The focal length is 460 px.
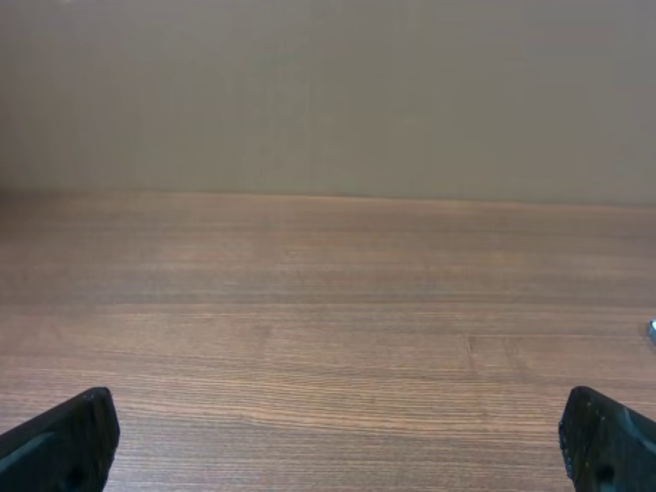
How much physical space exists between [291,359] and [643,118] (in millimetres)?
519

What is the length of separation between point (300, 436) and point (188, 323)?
156 millimetres

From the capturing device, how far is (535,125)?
565 mm

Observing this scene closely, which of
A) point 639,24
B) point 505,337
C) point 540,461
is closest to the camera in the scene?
point 540,461

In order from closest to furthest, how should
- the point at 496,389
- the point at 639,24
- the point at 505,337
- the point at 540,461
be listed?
the point at 540,461 → the point at 496,389 → the point at 505,337 → the point at 639,24

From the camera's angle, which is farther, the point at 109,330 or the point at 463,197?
the point at 463,197

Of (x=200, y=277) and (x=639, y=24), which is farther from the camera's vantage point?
(x=639, y=24)

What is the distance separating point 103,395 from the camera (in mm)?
91

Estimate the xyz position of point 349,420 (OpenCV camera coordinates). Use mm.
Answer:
(15, 117, 304)

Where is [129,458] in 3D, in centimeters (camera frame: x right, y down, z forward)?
(-12.2, 13.1, 28.3)

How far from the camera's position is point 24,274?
18.53 inches

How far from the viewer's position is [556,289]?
0.435m

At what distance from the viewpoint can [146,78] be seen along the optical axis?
58.8 centimetres

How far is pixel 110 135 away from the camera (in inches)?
24.85

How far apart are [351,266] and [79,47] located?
1.439 feet

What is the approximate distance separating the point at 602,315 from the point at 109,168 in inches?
24.99

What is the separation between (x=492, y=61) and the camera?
0.534m

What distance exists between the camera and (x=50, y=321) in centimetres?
40.2

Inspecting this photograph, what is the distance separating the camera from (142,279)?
46.2cm

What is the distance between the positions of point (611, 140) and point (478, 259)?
0.258 meters

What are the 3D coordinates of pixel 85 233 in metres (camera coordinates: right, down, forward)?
(-0.286, -0.014, 0.548)

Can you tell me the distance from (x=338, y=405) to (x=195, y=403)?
3.91 inches

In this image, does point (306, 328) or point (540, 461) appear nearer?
point (540, 461)
